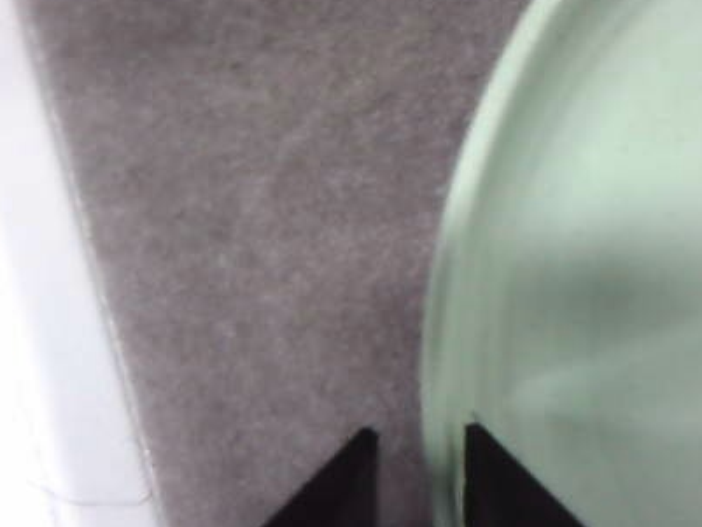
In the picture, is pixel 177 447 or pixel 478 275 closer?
pixel 478 275

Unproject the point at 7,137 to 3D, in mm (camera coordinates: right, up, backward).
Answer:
(-66, 25, -160)

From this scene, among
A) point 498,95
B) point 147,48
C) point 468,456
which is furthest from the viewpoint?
point 147,48

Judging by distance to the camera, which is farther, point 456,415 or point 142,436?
point 142,436

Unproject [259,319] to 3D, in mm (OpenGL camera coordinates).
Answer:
(-19, -12, -166)

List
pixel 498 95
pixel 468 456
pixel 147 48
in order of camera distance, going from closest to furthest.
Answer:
pixel 468 456 < pixel 498 95 < pixel 147 48

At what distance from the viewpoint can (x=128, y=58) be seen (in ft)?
0.531

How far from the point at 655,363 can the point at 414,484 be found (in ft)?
0.188

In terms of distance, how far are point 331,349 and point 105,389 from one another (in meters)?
0.046

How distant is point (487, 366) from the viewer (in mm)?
142

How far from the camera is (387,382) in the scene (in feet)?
0.553

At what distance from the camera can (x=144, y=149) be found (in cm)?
16.3

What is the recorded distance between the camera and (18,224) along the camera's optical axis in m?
0.161

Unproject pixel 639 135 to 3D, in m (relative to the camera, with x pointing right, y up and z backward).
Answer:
(0.054, 0.024, -0.145)

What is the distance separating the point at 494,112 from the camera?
0.139 m

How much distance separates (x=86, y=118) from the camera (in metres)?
0.162

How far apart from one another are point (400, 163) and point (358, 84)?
19 mm

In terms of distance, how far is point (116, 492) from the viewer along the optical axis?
0.164 metres

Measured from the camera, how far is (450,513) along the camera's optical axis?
0.136 m

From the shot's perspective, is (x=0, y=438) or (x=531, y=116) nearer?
(x=531, y=116)

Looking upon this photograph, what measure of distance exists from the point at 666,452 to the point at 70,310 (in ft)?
0.394

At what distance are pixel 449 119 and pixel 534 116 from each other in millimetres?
30

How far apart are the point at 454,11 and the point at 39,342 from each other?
10.8cm
